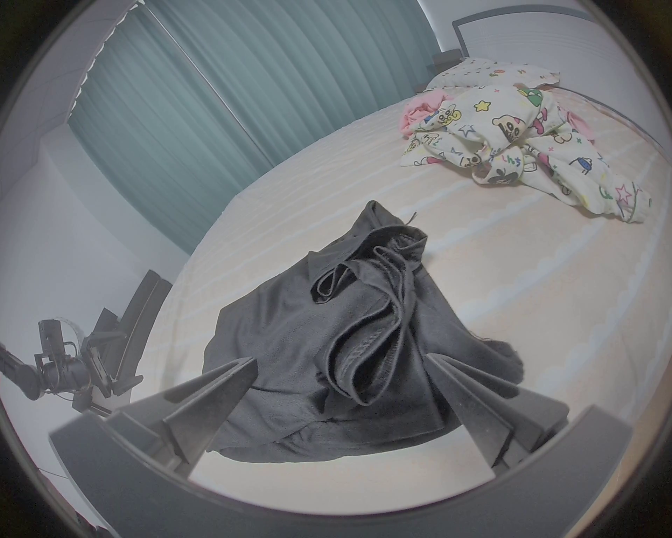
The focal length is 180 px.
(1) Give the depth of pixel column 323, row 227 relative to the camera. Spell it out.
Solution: Thirty centimetres
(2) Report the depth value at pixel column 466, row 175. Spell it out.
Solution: Twenty-one centimetres
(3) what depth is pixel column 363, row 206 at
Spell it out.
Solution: Twenty-eight centimetres
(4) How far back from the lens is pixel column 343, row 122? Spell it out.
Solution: One hundred nineteen centimetres
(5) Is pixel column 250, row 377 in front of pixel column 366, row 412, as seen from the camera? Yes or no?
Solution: Yes
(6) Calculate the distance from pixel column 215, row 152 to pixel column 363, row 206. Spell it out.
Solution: One hundred seventy centimetres
